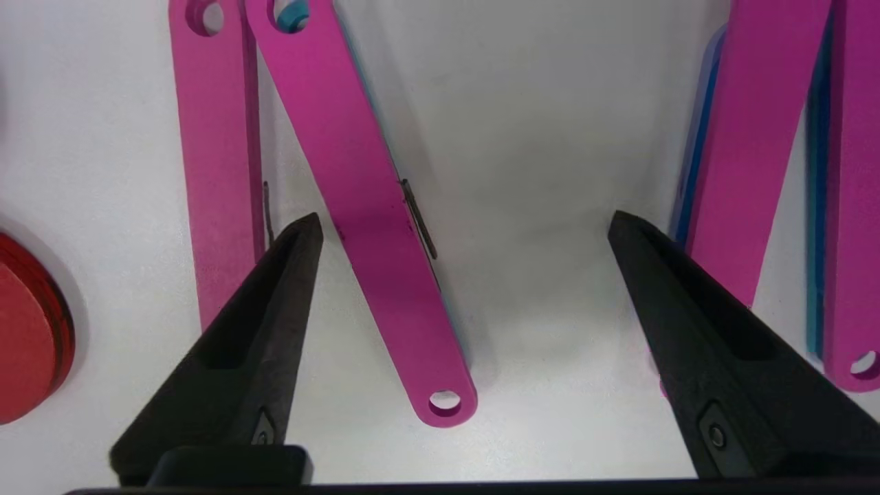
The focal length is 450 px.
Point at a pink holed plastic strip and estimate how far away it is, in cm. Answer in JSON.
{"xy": [310, 60], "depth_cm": 10.6}
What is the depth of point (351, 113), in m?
0.11
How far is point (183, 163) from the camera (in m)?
0.11
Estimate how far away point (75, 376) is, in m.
0.15
